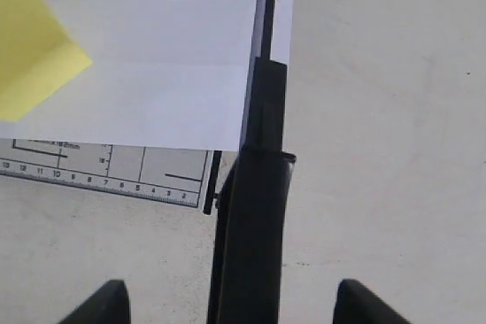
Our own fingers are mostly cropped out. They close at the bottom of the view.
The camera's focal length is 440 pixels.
Along the gripper's own axes, the paper at (16, 55) is offset from the fingertips by 10.3 centimetres left, 6.0 centimetres up and 12.1 centimetres forward.
